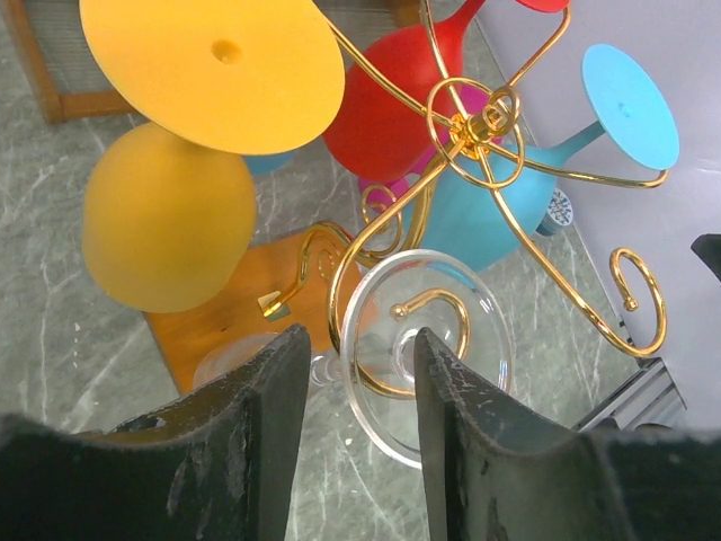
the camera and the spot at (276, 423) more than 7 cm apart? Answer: Yes
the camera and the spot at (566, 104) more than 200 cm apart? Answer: No
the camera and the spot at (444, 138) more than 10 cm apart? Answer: Yes
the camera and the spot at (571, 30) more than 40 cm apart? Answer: Yes
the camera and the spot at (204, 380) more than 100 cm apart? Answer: No
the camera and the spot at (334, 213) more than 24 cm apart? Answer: Yes
